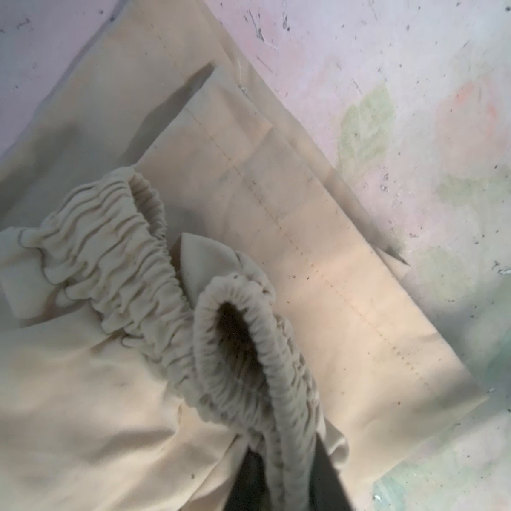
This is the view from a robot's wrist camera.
Q: What move in the plane normal to the approach direction makes the tool tip face the gathered waistband at (x=133, y=274) head-on? Answer in millimeters.
A: Left 57 mm, then up 39 mm.
Q: i need the depth for the gathered waistband at (x=133, y=274)
Answer in millimeters.
A: 111 mm.
